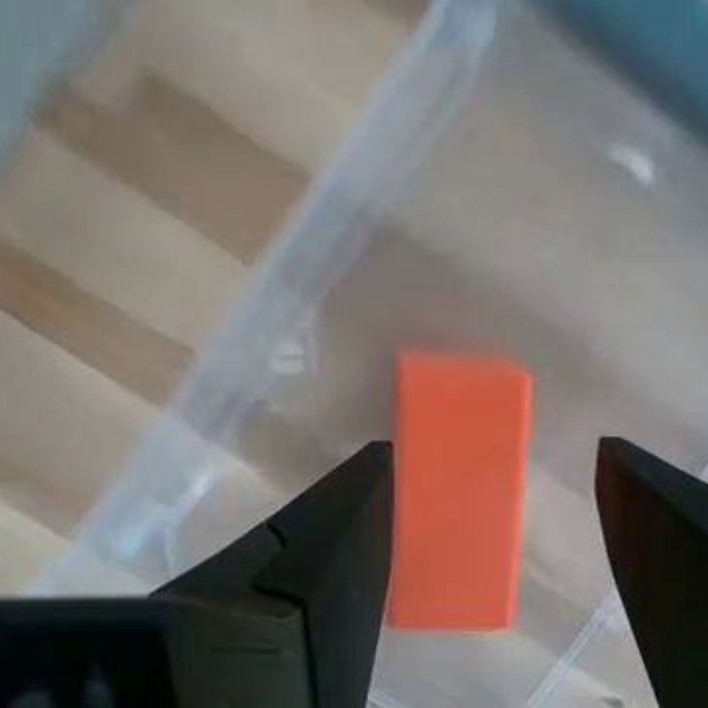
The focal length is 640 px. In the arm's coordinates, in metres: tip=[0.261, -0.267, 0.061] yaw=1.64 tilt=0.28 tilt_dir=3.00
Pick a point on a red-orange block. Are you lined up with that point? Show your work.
Red-orange block: at (461, 516)
Where the gripper would land: (482, 428)
Gap right in the picture: about -0.004 m
Gap up in the picture: about -0.021 m
Picture right, in the arm's axes = (cos(yaw), sin(yaw)) = (cos(1.64), sin(1.64)) = (-0.069, 0.998)
Picture up, in the arm's axes = (-sin(yaw), cos(yaw)) = (-0.998, -0.069)
Move = gap right * picture right + gap up * picture up = -0.004 * (-0.069, 0.998) + (-0.021) * (-0.998, -0.069) = (0.021, -0.003) m
New position = tip + move = (0.261, -0.267) + (0.021, -0.003) = (0.282, -0.270) m
Distance to move = sqrt(0.021^2 + (-0.003)^2) = 0.021 m
Lined up (within 0.02 m)? 0.021 >= 0.02, so no
